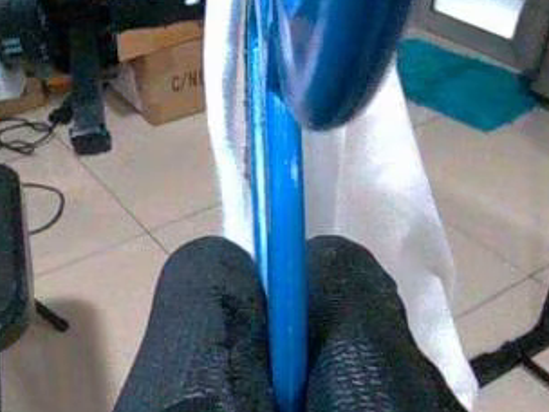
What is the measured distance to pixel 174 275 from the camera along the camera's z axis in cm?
8.4

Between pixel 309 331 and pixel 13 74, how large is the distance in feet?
0.652

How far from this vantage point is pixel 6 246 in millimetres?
908

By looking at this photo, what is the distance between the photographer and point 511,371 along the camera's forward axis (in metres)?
1.135

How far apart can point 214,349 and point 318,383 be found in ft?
0.034

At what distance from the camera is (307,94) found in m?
0.055

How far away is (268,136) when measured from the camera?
0.072m

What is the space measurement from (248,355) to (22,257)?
0.892 meters

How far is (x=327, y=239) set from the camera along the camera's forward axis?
96mm

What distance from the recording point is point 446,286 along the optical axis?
0.169 m

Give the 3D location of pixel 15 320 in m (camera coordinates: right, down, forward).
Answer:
(-0.304, 0.135, 0.832)

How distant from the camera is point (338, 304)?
78 millimetres

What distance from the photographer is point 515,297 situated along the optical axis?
1258mm

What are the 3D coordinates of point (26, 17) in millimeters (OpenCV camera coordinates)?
(-78, -59, 222)

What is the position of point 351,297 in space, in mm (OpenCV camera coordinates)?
(8, 10, 79)

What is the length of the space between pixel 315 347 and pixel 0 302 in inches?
32.70
